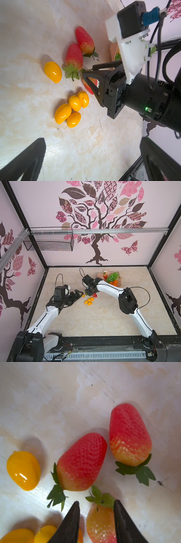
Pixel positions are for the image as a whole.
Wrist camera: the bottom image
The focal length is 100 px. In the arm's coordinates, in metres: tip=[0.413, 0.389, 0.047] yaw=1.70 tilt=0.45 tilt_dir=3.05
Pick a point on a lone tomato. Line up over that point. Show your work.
Lone tomato: pixel (24, 470)
Spot straight below the gripper: (95, 494)
Error right in the picture ≈ -0.069 m
Error up in the picture ≈ 0.032 m
Picture right, in the arm's axes = (cos(yaw), sin(yaw)) = (cos(1.70), sin(1.70)) = (-0.129, 0.992)
Picture up, in the arm's axes = (-sin(yaw), cos(yaw)) = (-0.992, -0.129)
Move = error right * picture right + error up * picture up = -0.069 * (-0.129, 0.992) + 0.032 * (-0.992, -0.129) = (-0.023, -0.073) m
Goal = tip + move = (0.413, 0.389) + (-0.023, -0.073) = (0.390, 0.316) m
Length of the move = sqrt((-0.023)^2 + (-0.073)^2) = 0.077 m
Lined up to begin with (within 0.02 m)? 0.077 >= 0.02, so no
